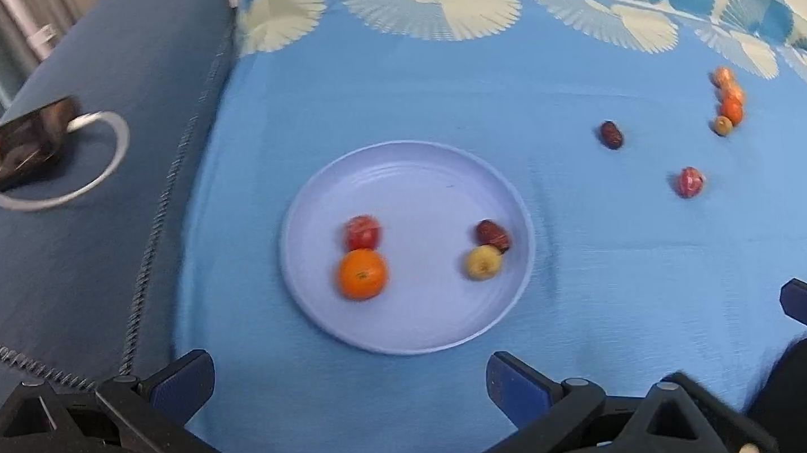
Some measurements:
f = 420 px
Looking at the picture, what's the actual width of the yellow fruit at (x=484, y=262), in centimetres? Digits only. 3.0
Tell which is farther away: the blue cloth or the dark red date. blue cloth
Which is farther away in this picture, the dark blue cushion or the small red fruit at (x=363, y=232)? small red fruit
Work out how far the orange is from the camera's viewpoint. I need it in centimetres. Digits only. 31.1
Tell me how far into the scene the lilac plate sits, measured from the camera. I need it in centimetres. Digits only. 31.0
